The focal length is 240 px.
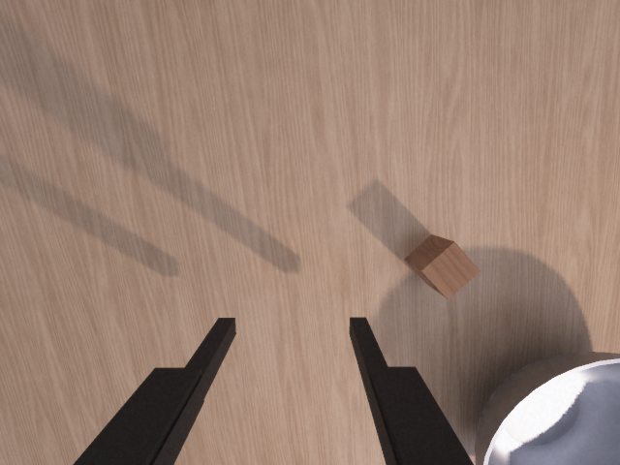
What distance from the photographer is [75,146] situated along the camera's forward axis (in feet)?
0.526

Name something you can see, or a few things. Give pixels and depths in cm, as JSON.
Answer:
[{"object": "cube", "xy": [442, 265], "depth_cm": 15.2}]

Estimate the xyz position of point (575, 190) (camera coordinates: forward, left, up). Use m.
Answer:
(0.174, -0.193, 0.031)

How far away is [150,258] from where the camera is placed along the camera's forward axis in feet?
0.571

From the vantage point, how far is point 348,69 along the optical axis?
15.7 cm

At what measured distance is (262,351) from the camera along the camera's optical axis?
0.188m

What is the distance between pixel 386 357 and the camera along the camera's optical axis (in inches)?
7.57

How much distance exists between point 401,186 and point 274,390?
188mm

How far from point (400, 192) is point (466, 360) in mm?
149

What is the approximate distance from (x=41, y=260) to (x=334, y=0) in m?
0.267

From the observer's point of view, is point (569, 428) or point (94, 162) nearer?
point (94, 162)

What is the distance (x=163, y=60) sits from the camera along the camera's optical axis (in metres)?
0.154

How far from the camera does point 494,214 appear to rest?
0.576ft

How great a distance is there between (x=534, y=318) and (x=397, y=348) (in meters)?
0.111

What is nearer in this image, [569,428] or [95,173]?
[95,173]

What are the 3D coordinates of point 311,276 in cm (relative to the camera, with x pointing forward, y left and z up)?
(18.0, -0.1, -3.3)

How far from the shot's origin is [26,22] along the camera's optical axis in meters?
0.148
